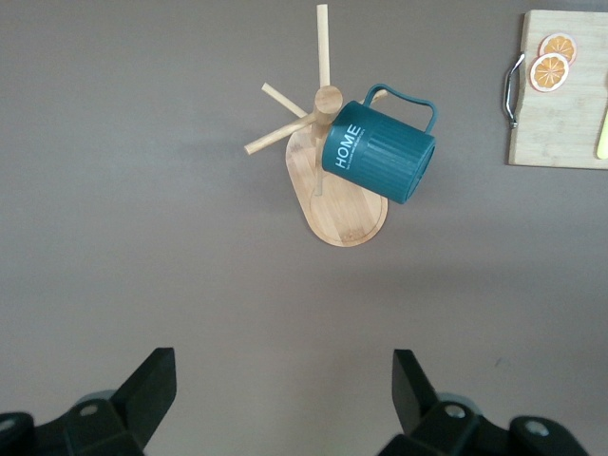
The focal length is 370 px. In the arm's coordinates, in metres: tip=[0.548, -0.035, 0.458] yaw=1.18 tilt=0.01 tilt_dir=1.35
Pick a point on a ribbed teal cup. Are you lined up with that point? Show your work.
Ribbed teal cup: at (372, 149)
Going straight down, the gripper lands at: (298, 245)
Error right in the image ~ 0.080 m
Error up in the image ~ 0.124 m
Image right, in the arm's axes = (cos(yaw), sin(yaw)) = (cos(1.18), sin(1.18)) = (0.381, 0.925)
Image up, in the arm's axes = (-sin(yaw), cos(yaw)) = (-0.925, 0.381)
Move = error right * image right + error up * image up = 0.080 * (0.381, 0.925) + 0.124 * (-0.925, 0.381) = (-0.084, 0.121) m
New position = tip + move = (0.548, -0.035) + (-0.084, 0.121) = (0.464, 0.086) m
Distance to move = sqrt((-0.084)**2 + 0.121**2) = 0.147 m
Lined up (within 0.02 m)? 0.147 >= 0.02, so no
